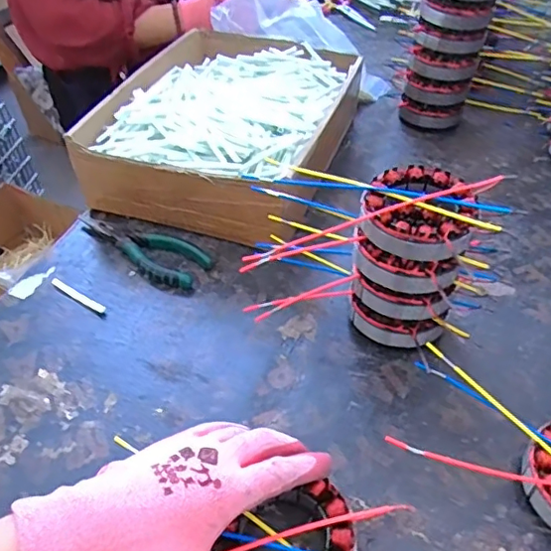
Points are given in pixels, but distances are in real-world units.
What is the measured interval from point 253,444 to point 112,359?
180 millimetres

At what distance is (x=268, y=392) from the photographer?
44.6cm

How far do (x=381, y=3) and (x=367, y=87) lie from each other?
1.226 ft

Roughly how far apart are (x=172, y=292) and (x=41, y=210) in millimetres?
764

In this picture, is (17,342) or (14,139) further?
(14,139)

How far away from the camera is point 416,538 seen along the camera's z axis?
14.44 inches

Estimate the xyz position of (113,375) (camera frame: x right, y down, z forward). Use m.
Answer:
(-0.133, 0.082, 0.457)

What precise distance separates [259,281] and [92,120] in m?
0.245

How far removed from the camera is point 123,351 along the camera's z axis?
0.473 metres

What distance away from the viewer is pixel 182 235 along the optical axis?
23.40 inches

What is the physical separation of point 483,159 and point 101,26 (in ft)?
2.136

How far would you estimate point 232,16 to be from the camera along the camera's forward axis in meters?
0.749

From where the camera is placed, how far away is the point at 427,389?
449mm

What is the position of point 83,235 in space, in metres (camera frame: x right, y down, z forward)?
(-0.199, -0.041, 0.575)

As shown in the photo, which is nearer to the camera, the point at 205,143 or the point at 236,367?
the point at 236,367

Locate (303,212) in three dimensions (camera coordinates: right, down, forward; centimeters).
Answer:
(3.0, -6.8, 60.7)

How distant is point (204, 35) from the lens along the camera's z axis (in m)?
0.747

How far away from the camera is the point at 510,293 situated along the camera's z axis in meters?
0.525

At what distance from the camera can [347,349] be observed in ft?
1.574

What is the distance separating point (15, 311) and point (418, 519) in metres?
0.381

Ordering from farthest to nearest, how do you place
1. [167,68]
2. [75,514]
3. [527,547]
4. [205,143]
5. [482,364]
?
[167,68] → [205,143] → [482,364] → [527,547] → [75,514]

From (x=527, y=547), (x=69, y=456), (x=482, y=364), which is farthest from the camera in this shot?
(x=482, y=364)
